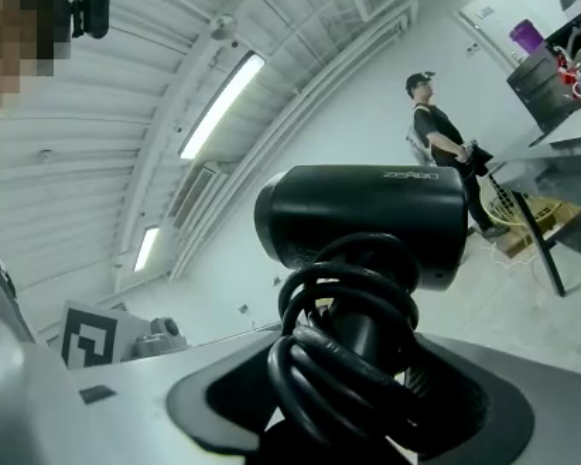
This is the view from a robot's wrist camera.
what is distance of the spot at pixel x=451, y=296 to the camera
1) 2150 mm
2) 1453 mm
2
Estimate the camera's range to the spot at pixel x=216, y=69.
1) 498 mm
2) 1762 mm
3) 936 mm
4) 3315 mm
2
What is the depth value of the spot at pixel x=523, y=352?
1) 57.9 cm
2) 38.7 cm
1
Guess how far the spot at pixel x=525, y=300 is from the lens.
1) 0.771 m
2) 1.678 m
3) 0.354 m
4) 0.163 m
1
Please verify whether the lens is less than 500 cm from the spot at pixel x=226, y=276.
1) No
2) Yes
2
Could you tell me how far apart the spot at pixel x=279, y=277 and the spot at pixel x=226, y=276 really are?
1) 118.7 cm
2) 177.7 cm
1
